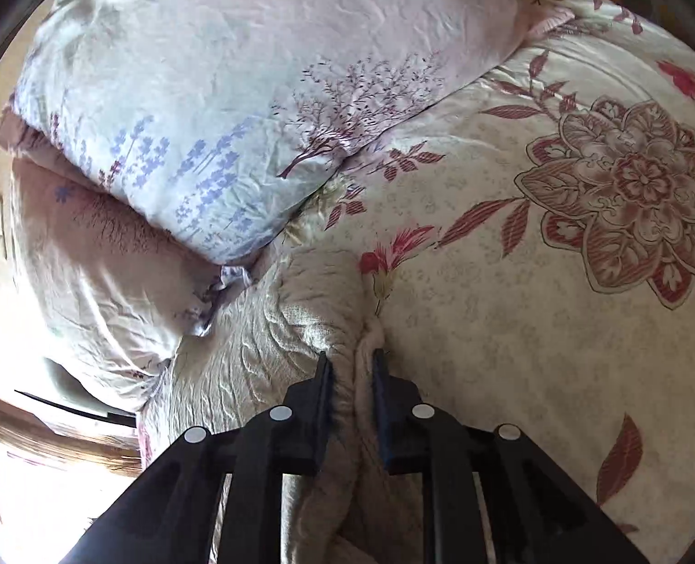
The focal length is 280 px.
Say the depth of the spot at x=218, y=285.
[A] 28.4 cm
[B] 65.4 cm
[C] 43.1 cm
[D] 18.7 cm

[A] 28.4 cm

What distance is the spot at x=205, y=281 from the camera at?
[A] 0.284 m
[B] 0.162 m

[A] 0.284 m

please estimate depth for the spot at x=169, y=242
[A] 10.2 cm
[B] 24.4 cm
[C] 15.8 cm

[B] 24.4 cm

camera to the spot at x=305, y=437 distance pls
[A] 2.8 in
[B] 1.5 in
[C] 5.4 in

[A] 2.8 in

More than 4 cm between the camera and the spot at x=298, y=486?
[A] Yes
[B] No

[A] Yes

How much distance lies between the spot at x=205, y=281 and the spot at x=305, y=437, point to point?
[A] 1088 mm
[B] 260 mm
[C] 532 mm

[B] 260 mm

